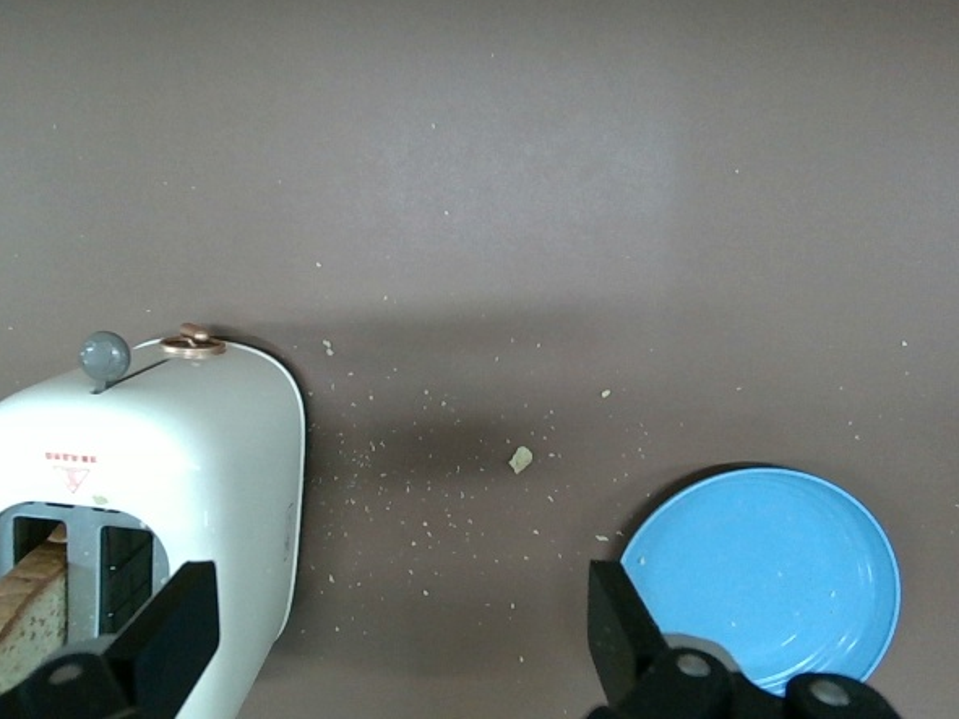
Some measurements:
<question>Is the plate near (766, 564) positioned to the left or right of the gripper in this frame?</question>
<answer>right</answer>
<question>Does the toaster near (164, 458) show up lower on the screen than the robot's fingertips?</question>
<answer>no</answer>
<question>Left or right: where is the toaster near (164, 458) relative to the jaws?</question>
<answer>left</answer>
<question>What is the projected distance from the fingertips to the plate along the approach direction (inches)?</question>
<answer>11 inches</answer>
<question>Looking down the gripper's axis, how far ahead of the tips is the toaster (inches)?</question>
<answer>5 inches</answer>
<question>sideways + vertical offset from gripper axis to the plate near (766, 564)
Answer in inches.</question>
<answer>right 9 inches and down 5 inches</answer>
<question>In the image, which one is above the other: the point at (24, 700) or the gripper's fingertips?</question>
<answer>the gripper's fingertips</answer>
